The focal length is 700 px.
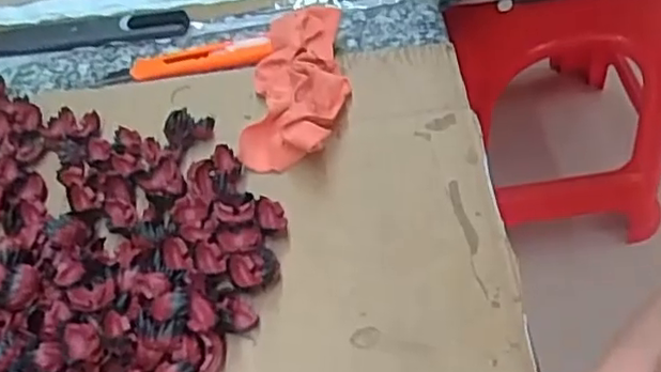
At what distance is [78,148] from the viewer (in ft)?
1.164

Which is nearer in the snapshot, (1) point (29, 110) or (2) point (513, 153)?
(1) point (29, 110)

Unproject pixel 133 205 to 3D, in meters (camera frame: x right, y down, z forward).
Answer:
(-0.091, 0.009, 0.329)

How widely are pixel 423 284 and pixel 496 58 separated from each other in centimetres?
58.8

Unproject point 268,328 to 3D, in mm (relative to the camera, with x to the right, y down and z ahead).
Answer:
(-25, 58, 289)

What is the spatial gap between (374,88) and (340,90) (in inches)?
0.78

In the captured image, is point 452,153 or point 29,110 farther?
point 29,110

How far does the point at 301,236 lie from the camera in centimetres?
31.1

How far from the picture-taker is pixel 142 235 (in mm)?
305

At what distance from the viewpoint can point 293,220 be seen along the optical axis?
31.4 cm

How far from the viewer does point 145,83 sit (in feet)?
1.287

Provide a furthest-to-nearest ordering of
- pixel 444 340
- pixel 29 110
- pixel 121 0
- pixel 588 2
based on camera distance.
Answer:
pixel 588 2, pixel 121 0, pixel 29 110, pixel 444 340

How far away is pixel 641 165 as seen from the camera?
96.6cm

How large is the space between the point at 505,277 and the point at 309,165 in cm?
10.7

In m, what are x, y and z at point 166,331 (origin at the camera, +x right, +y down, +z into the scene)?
(-0.061, 0.054, 0.265)

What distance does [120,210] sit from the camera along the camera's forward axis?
33.0 centimetres

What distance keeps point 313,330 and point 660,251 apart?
3.251 ft

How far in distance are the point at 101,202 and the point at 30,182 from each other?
0.132 feet

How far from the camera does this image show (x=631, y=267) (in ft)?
3.660

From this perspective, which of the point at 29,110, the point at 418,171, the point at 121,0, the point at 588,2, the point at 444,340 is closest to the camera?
the point at 444,340

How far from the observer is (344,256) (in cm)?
30.6

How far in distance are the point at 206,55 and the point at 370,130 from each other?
0.368 ft
